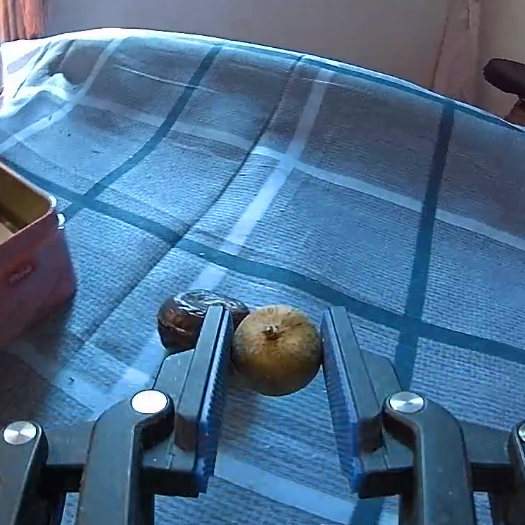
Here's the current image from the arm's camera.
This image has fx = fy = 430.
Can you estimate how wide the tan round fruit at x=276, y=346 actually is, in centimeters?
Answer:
2.5 centimeters
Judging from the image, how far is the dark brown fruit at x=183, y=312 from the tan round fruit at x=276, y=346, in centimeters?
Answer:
6.2 centimeters
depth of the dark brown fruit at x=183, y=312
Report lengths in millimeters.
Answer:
160 millimeters
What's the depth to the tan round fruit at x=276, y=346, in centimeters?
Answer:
10.9 centimeters
